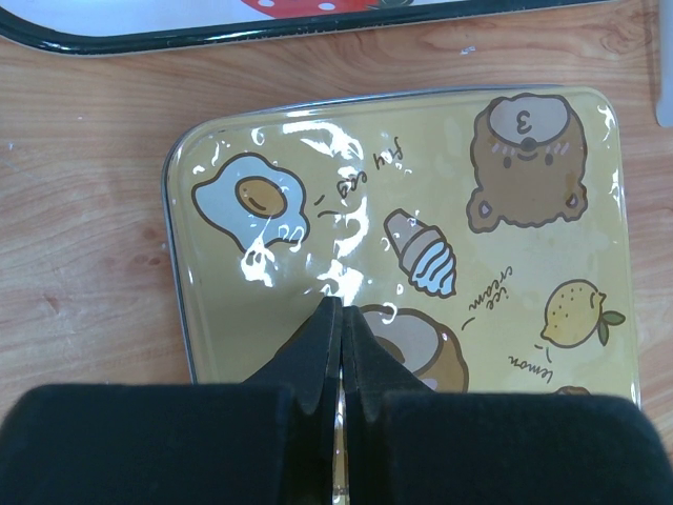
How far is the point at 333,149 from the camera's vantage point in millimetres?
146

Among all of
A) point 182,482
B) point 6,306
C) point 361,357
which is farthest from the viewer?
point 6,306

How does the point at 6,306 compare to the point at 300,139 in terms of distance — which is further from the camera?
the point at 6,306

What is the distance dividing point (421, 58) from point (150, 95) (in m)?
0.128

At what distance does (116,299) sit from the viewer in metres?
0.182

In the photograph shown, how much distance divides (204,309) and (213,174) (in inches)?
1.59

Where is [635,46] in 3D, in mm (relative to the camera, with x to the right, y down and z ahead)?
(186, -128, 278)

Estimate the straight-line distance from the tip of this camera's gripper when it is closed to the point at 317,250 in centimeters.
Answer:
2.2

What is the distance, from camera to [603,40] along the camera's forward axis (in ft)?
0.877

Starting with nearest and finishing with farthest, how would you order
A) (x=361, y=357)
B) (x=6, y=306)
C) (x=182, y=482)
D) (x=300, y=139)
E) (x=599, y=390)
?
(x=182, y=482) < (x=361, y=357) < (x=300, y=139) < (x=6, y=306) < (x=599, y=390)

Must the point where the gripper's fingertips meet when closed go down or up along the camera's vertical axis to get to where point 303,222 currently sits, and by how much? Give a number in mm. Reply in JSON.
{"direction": "up", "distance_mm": 30}

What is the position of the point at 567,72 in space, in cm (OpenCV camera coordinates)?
(13.3, -10.4, 25.9)

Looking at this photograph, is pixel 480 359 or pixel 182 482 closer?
pixel 182 482

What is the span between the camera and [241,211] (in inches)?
5.41

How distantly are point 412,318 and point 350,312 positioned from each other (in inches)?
1.49

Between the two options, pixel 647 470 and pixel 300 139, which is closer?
pixel 647 470

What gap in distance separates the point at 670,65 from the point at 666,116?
0.030 m

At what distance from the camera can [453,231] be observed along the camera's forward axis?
165 millimetres

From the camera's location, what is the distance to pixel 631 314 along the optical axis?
201 millimetres

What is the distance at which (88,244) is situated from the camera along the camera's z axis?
17.7cm

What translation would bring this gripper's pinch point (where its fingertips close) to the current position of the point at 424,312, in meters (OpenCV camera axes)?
(0.031, 0.002, 0.015)

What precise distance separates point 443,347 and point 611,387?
9.3cm

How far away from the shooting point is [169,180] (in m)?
0.132

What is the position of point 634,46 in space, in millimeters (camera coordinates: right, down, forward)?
(185, -128, 278)

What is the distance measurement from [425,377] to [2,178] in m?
0.171

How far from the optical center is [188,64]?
18.5 cm

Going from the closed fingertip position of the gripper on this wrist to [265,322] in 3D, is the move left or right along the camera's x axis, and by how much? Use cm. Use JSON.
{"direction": "left", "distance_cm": 2.4}
